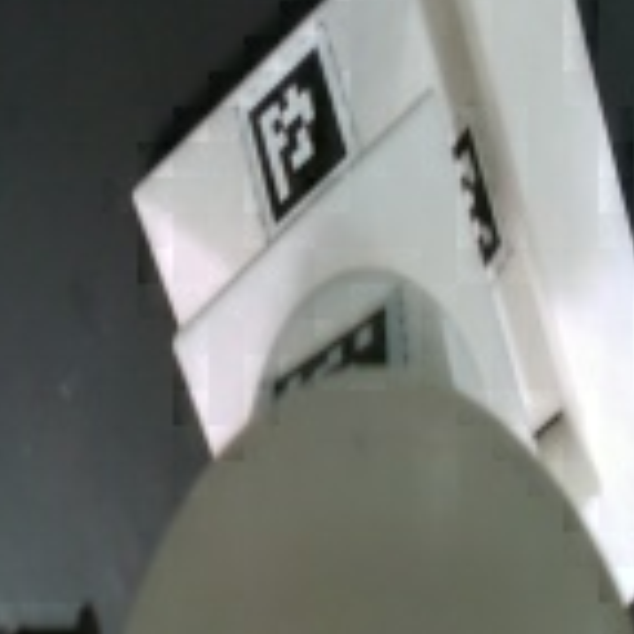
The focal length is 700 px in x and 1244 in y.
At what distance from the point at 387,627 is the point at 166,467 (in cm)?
14.7

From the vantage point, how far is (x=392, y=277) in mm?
128

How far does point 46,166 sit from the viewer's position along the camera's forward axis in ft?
0.623

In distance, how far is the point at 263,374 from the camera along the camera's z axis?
13.2 centimetres

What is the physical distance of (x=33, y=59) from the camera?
7.30 inches

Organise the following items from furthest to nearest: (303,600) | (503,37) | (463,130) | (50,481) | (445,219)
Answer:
1. (50,481)
2. (463,130)
3. (503,37)
4. (445,219)
5. (303,600)

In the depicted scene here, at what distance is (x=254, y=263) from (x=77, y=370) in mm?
90

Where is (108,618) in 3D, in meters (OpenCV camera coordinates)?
(-0.062, 0.051, 0.211)

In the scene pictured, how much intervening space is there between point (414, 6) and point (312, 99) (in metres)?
0.028

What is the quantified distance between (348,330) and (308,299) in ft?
0.033

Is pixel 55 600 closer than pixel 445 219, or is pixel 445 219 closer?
pixel 445 219

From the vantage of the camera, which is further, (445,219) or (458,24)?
(458,24)

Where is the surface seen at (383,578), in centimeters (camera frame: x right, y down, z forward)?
(0.6, 1.4, 6.8)

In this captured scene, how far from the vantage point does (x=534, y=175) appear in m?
0.161

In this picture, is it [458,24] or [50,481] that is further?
[50,481]

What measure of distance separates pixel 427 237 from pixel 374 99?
0.044 metres

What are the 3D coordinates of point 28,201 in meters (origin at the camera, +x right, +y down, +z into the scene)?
(-0.078, -0.018, 0.191)

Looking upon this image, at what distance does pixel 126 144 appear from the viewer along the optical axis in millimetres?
189

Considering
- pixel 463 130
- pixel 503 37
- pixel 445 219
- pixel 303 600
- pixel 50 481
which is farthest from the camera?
pixel 50 481

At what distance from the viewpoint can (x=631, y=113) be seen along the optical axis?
0.622ft

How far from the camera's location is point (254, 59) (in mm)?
186

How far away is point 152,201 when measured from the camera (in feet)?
0.594
